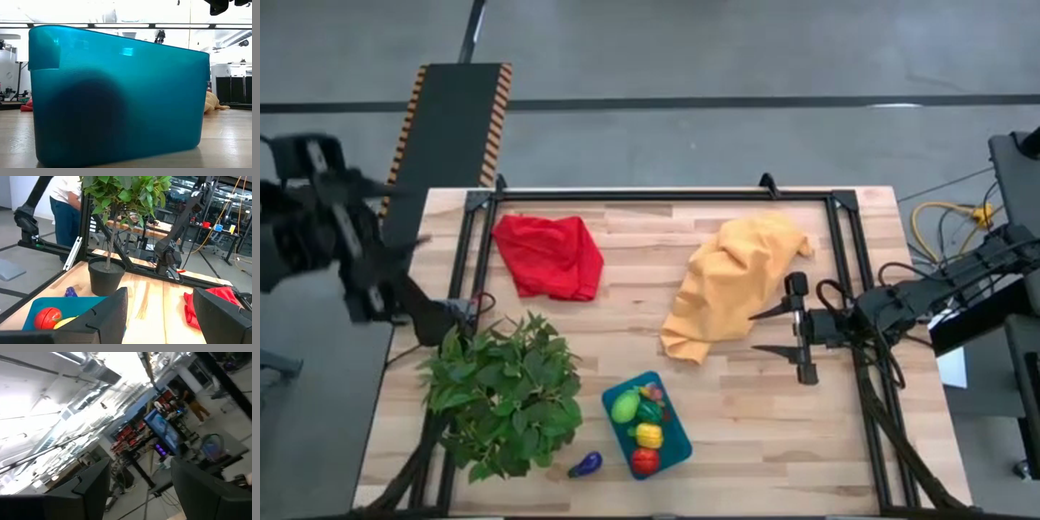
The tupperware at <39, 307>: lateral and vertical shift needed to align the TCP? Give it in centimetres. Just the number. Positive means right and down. (-25.2, +15.6)
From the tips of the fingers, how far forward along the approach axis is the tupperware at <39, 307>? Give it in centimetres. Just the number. 20.9
